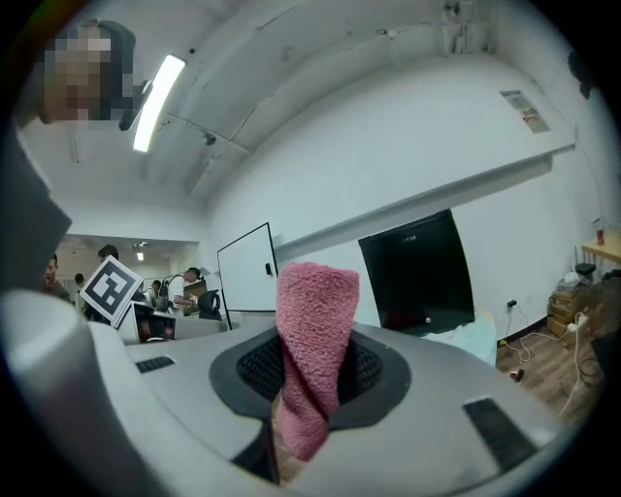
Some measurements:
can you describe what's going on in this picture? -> it's a fisheye view of a white-walled room, with a grey gripper in front holding up a twisted fuzzy cloth. behind it there's a whiteboard and a big black screen, and a few people are off to the left. a long light glows on the ceiling and some cables lie on the floor at the right.
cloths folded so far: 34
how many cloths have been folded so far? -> 34 cloths
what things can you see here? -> a pink cloth, a gripper, a whiteboard, a black screen, a ceiling light, people, a black and white marker, cables
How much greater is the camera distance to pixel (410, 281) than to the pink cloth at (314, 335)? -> 0.417 m
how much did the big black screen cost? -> can't tell from the photo
